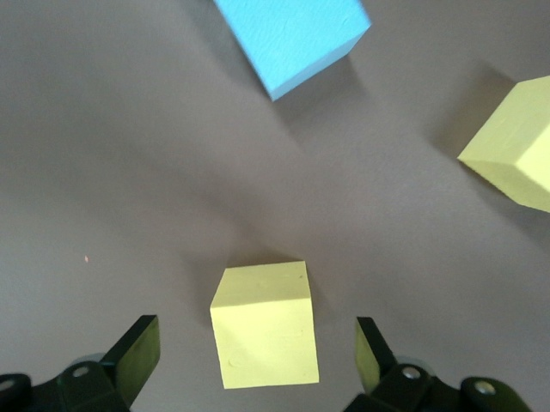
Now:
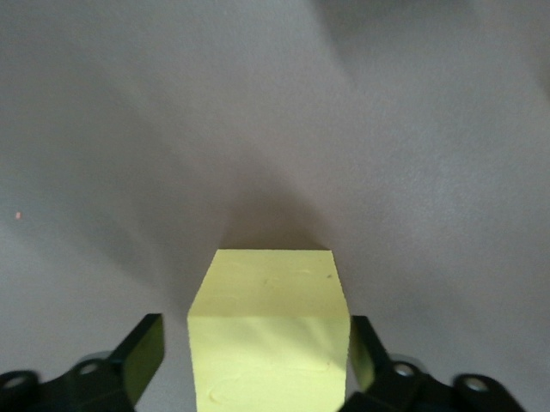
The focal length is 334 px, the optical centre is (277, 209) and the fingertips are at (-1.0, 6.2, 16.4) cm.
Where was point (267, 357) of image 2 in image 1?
[263, 331]
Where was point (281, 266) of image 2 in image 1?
[269, 275]
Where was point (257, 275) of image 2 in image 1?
[253, 281]
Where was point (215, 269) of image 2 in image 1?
[225, 280]
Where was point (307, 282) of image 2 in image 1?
[285, 282]
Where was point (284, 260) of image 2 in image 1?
[271, 271]
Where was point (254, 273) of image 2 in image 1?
[251, 280]
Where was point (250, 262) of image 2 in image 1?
[248, 274]
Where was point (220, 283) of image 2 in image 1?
[229, 288]
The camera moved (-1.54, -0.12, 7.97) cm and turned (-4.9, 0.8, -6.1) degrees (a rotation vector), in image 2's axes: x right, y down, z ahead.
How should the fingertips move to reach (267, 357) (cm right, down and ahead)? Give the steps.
Same point in image 1: (263, 331)
Lens distortion: small
With the camera's turn undone = (263, 331) rotated by (4.9, -0.8, 6.1) degrees = (248, 297)
Shift in y = 297 - 357 = -60 px
Pixels from centre = 297 - 209 = 88 px
Depth = (focal length * move down - pixels from centre * move ahead) / shift = (334 * (-0.12) - 88 * 7.97) / (-60) = (-40.08 - 701.36) / (-60) = -741.44 / (-60) = 12.4 cm
Right of the camera = (x - centre x) * depth / focal length = (267 - 277) * 12.4 / 334 = -0.4 cm
Down from the camera = (y - centre y) * depth / focal length = (357 - 209) * 12.4 / 334 = 5.5 cm
Offset = (right, down, depth) - fingertips = (-0.4, 5.5, 12.4) - (-1.0, 6.2, 16.4) = (0.6, -0.7, -4.0) cm
Would the fingertips close on that exact spot? maybe
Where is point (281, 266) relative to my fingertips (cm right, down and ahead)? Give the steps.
Same point in image 1: (269, 275)
Lens distortion: small
With the camera's turn undone = (269, 275) rotated by (4.9, -0.8, 6.1) degrees = (259, 244)
Shift in x = 259 - 281 = -22 px
Pixels from centre = 259 - 277 = -18 px
Depth = (focal length * move right - pixels from centre * move ahead) / shift = (334 * (-1.54) - (-18) * 7.97) / (-22) = (-514.36 - (-143.46)) / (-22) = -370.9 / (-22) = 16.9 cm
Right of the camera = (x - centre x) * depth / focal length = (281 - 277) * 16.9 / 334 = 0.2 cm
Down from the camera = (y - centre y) * depth / focal length = (266 - 209) * 16.9 / 334 = 2.9 cm
Offset = (right, down, depth) - fingertips = (0.2, 2.9, 16.9) - (-1.0, 6.2, 16.4) = (1.2, -3.3, 0.5) cm
Would the fingertips close on that exact spot? no
